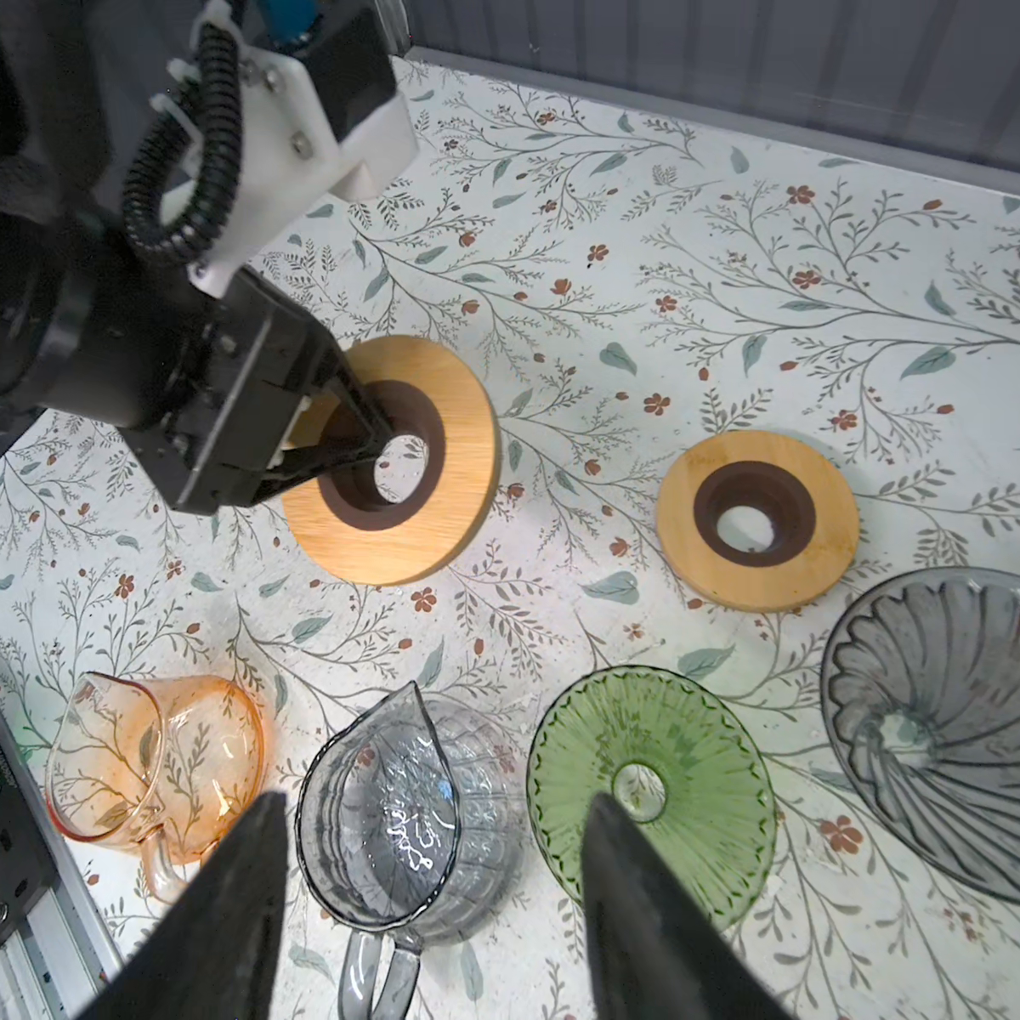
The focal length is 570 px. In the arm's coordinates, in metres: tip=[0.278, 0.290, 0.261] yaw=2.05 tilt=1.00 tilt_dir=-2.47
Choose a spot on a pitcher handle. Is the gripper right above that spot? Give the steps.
Pitcher handle: pixel (359, 971)
Spot straight below the gripper: (547, 829)
Error right in the image ≈ -0.106 m
Error up in the image ≈ -0.058 m
Image right, in the arm's axes = (cos(yaw), sin(yaw)) = (cos(2.05), sin(2.05)) = (-0.461, 0.887)
Image up, in the arm's axes = (-sin(yaw), cos(yaw)) = (-0.887, -0.461)
Move = error right * image right + error up * image up = -0.106 * (-0.461, 0.887) + (-0.058) * (-0.887, -0.461) = (0.100, -0.067) m
Goal = tip + move = (0.278, 0.290) + (0.100, -0.067) = (0.378, 0.223) m
Distance to move = sqrt(0.100^2 + (-0.067)^2) = 0.120 m
Lined up (within 0.02 m)? 0.120 >= 0.02, so no
